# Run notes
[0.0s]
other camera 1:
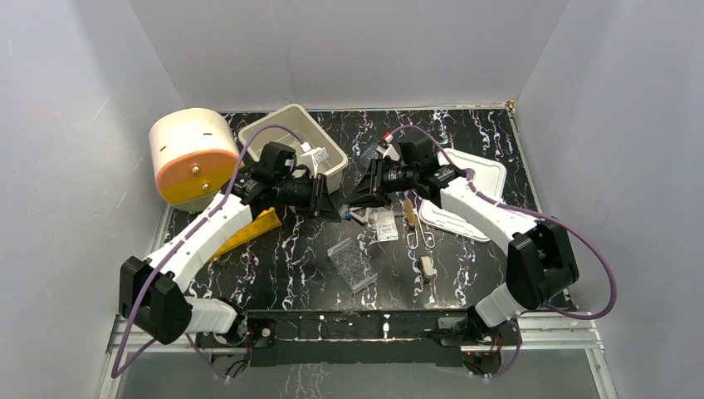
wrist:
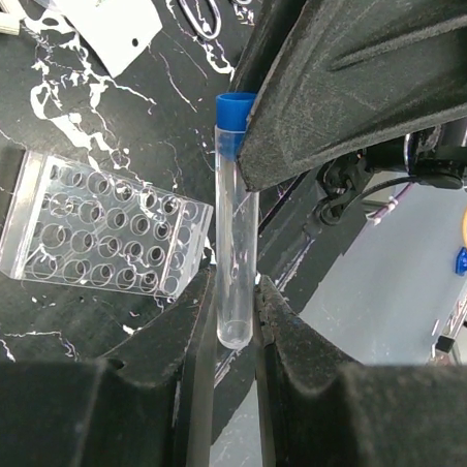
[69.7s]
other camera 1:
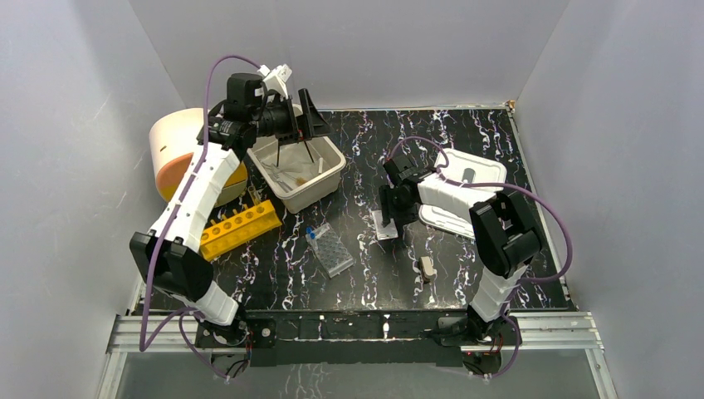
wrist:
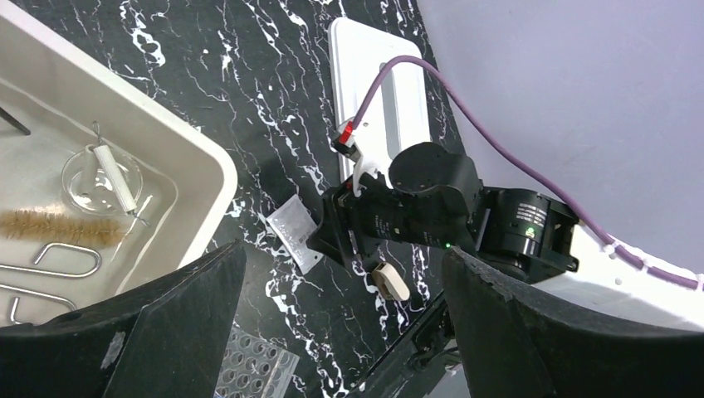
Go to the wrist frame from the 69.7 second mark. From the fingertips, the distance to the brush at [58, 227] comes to 31.3 cm.
